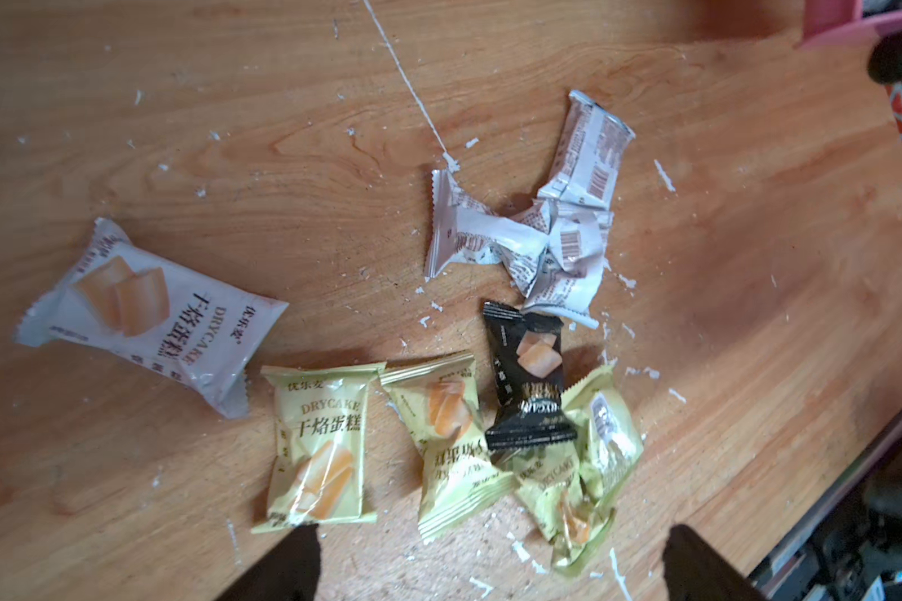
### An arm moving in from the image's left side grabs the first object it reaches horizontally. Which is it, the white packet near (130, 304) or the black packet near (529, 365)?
The white packet

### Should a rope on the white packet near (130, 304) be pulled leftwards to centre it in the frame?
No

